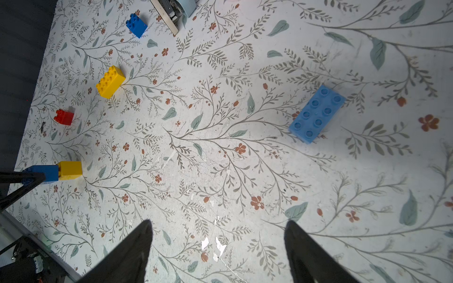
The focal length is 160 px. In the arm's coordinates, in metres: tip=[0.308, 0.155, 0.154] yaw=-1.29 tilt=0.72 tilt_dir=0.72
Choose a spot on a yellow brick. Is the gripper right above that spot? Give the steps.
Yellow brick: at (114, 78)
Going straight down, the gripper lands at: (255, 194)
Offset right in the image ~ -0.291 m
Offset up in the image ~ 0.212 m
Image right, in the arm's axes = (cos(yaw), sin(yaw)) = (cos(-1.29), sin(-1.29)) = (0.277, -0.961)
Image up, in the arm's axes = (-sin(yaw), cos(yaw)) = (0.961, 0.277)
Move = offset right * image right + offset up * image up = -0.291 * (0.277, -0.961) + 0.212 * (0.961, 0.277) = (0.123, 0.338) m
Target = tip + move = (0.308, 0.155) + (0.123, 0.338) = (0.431, 0.493) m
Length of the move = sqrt(0.123**2 + 0.338**2) = 0.360 m
Lined up (within 0.02 m)? 0.360 >= 0.02, so no
